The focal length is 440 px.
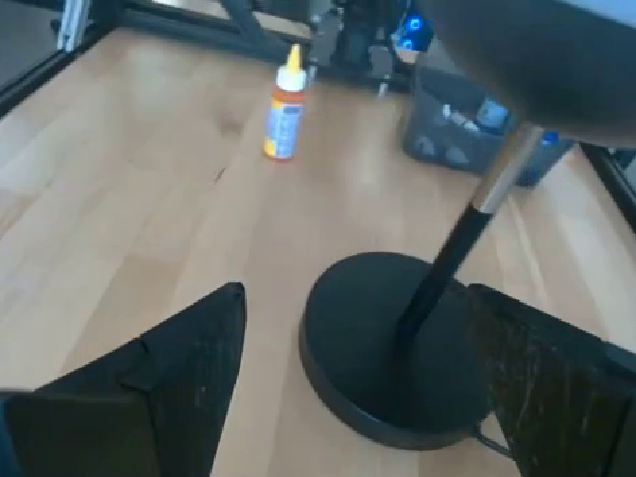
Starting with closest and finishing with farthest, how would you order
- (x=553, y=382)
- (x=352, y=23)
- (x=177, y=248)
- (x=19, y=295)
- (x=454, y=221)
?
(x=553, y=382)
(x=19, y=295)
(x=177, y=248)
(x=454, y=221)
(x=352, y=23)

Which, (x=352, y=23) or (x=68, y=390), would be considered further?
(x=352, y=23)

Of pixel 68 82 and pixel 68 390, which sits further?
pixel 68 82

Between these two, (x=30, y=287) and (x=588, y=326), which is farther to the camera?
(x=588, y=326)

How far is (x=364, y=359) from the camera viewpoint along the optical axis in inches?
11.67

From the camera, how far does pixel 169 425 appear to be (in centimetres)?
6.7

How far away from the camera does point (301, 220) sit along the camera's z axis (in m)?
0.43

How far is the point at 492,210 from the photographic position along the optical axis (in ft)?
0.76

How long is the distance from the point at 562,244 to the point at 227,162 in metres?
0.37

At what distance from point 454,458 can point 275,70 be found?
559 mm

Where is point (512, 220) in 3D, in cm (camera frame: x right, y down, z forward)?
(21.9, -2.0, 49.3)

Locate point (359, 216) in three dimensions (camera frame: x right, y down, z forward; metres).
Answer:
(0.042, -0.022, 0.446)

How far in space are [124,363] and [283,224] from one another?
1.145 ft

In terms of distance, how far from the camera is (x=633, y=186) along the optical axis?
558 mm

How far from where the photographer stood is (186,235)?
382mm

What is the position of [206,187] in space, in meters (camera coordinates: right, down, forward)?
(-0.109, -0.050, 0.432)

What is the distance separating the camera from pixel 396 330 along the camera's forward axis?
0.32m

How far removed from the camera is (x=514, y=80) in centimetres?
14.4

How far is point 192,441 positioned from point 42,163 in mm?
426

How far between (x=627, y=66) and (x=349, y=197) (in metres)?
0.35

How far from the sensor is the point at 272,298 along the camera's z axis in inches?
13.85

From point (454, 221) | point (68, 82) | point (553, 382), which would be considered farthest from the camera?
point (68, 82)

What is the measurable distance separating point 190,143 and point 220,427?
43.2cm
